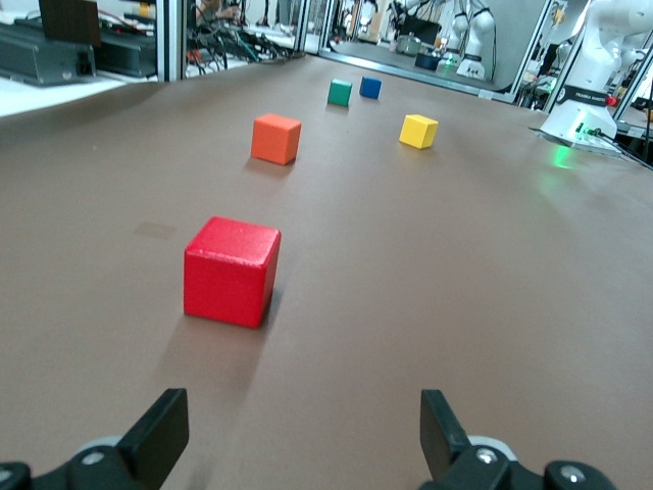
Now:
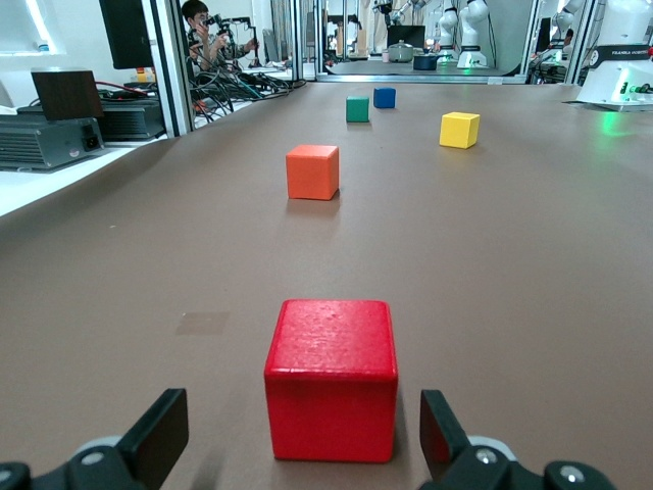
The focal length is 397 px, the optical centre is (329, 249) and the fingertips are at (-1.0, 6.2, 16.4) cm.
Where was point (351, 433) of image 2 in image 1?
[234, 302]
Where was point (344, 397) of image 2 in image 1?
[231, 275]
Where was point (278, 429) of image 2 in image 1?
[188, 291]
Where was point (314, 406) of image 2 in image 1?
[212, 278]
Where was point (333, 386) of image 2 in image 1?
[225, 267]
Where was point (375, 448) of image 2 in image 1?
[248, 316]
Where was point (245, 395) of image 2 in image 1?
[175, 277]
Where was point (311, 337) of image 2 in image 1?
[222, 238]
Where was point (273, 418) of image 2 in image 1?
[186, 282]
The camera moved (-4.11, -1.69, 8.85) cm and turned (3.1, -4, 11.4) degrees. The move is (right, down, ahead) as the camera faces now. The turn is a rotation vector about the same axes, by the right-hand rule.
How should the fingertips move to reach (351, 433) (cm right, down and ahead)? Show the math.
In image 1: (234, 302)
Lens distortion: small
Corrected for the turn = (234, 302) rotated by (-3.1, 4, -11.4) degrees = (276, 338)
Shift in y = 338 − 433 = -95 px
Pixels from centre = 338 − 249 = 89 px
Depth = (focal length × move down − pixels from centre × move ahead) / shift = (397 × (-1.69) − 89 × 8.85) / (-95) = (-670.93 − 787.65) / (-95) = -1458.58 / (-95) = 15.4 cm
Right of the camera = (x − centre x) × depth / focal length = (351 − 329) × 15.4 / 397 = 0.9 cm
Down from the camera = (y − centre y) × depth / focal length = (433 − 249) × 15.4 / 397 = 7.1 cm
From the fingertips = (right, down, depth) − fingertips = (0.9, 7.1, 15.4) − (-1.0, 6.2, 16.4) = (1.9, 0.9, -1.0) cm
Would closing now pinch that exact spot? yes
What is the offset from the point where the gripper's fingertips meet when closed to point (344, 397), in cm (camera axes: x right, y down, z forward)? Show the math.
In image 1: (231, 275)
Lens distortion: small
Corrected for the turn = (231, 275) rotated by (-3.1, 4, -11.4) degrees = (268, 312)
Shift in y = 312 − 397 = -85 px
Pixels from centre = 312 − 249 = 63 px
Depth = (focal length × move down − pixels from centre × move ahead) / shift = (397 × (-1.69) − 63 × 8.85) / (-85) = (-670.93 − 557.55) / (-85) = -1228.48 / (-85) = 14.5 cm
Right of the camera = (x − centre x) × depth / focal length = (344 − 329) × 14.5 / 397 = 0.5 cm
Down from the camera = (y − centre y) × depth / focal length = (397 − 249) × 14.5 / 397 = 5.4 cm
From the fingertips = (right, down, depth) − fingertips = (0.5, 5.4, 14.5) − (-1.0, 6.2, 16.4) = (1.5, -0.8, -1.9) cm
Would closing now pinch that exact spot? yes
